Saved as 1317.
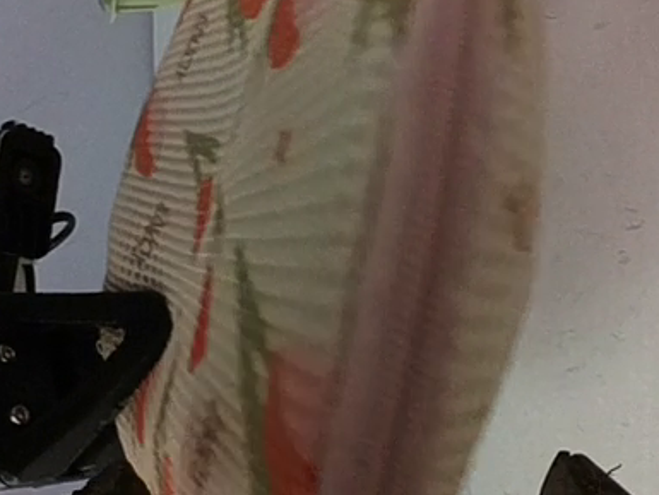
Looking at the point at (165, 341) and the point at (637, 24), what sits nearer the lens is the point at (637, 24).
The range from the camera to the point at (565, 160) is 158 millimeters.
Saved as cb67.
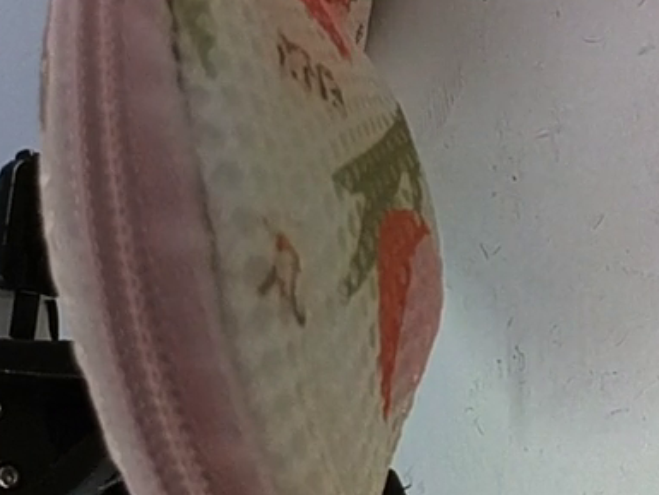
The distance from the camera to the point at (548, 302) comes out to 172 millimeters.
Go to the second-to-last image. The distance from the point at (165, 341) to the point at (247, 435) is 65 millimeters.
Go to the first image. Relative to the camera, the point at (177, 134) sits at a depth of 169 millimeters.
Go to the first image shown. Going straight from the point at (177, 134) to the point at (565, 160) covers 114 millimeters.
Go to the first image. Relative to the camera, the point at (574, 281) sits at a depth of 161 millimeters.
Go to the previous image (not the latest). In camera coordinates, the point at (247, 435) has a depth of 104 millimeters.
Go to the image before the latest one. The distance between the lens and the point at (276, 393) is 98 millimeters.
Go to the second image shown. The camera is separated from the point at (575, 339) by 163 millimeters.
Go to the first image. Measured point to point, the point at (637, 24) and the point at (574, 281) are 74 millimeters apart.
